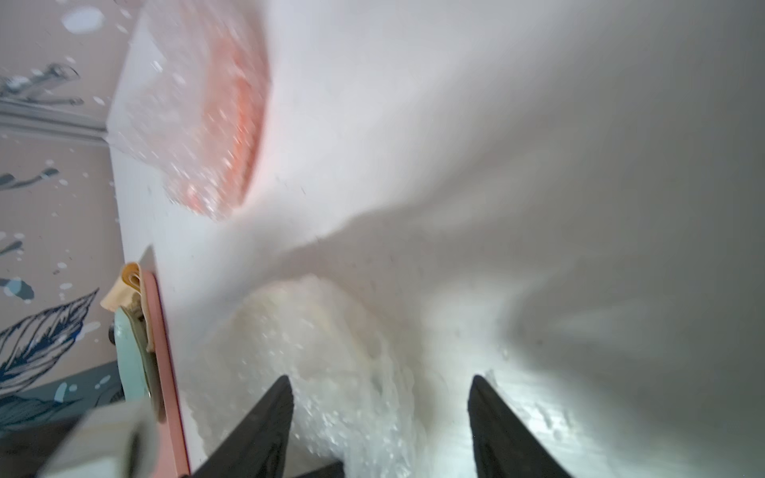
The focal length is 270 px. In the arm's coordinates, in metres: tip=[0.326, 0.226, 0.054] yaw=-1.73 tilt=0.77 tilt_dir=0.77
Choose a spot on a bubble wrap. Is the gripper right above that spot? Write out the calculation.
Bubble wrap: at (192, 128)
Going straight down, the gripper lands at: (438, 345)
Offset right in the image ≈ -0.166 m
Offset up in the image ≈ 0.118 m
Image right, in the arm's axes = (cos(yaw), sin(yaw)) = (cos(-1.73), sin(-1.73)) = (-0.159, -0.987)
Image up, in the arm's axes = (-sin(yaw), cos(yaw)) = (0.987, -0.159)
Move = offset right * image right + offset up * image up = -0.166 * (-0.159, -0.987) + 0.118 * (0.987, -0.159) = (0.143, 0.145) m
Goal = tip + move = (0.326, 0.226) + (0.143, 0.145) = (0.469, 0.371) m
Distance to move = sqrt(0.143^2 + 0.145^2) = 0.204 m
Lined up (within 0.02 m)? 0.204 >= 0.02, so no
